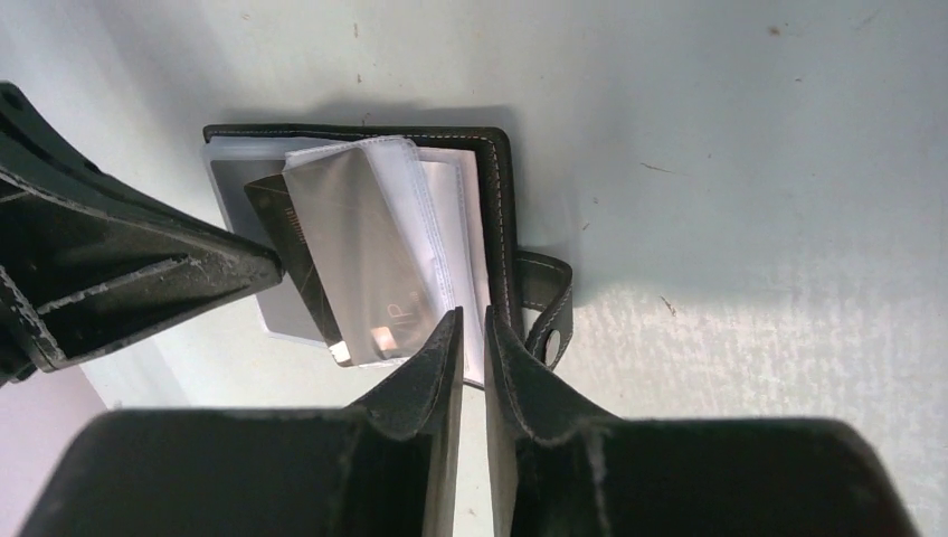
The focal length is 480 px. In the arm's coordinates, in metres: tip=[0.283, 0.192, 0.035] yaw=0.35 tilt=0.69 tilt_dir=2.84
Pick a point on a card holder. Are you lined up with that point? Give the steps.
Card holder: pixel (528, 276)
Going straight down, the gripper lands at: (501, 298)
Error right in the image ≈ 0.007 m
Error up in the image ≈ 0.008 m
Image right, in the arm's axes = (cos(yaw), sin(yaw)) = (cos(0.35), sin(0.35)) = (0.939, 0.343)
Image up, in the arm's axes = (-sin(yaw), cos(yaw)) = (-0.343, 0.939)
Move = error right × image right + error up × image up = 0.007 × (0.939, 0.343) + 0.008 × (-0.343, 0.939) = (0.004, 0.010) m
New position = tip + move = (0.283, 0.192) + (0.004, 0.010) = (0.287, 0.202) m
Distance to move = √(0.004² + 0.010²) = 0.011 m
Lined up (within 0.02 m)? 0.011 < 0.02, so yes
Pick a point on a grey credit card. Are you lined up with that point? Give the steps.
Grey credit card: pixel (363, 262)
Going straight down, the gripper lands at: (501, 298)
Error right in the image ≈ -0.053 m
Error up in the image ≈ 0.002 m
Image right, in the arm's axes = (cos(yaw), sin(yaw)) = (cos(0.35), sin(0.35)) = (0.939, 0.343)
Image up, in the arm's axes = (-sin(yaw), cos(yaw)) = (-0.343, 0.939)
Move = error right × image right + error up × image up = -0.053 × (0.939, 0.343) + 0.002 × (-0.343, 0.939) = (-0.050, -0.016) m
New position = tip + move = (0.283, 0.192) + (-0.050, -0.016) = (0.233, 0.176) m
Distance to move = √((-0.050)² + (-0.016)²) = 0.052 m
Lined up (within 0.02 m)? 0.052 ≥ 0.02, so no
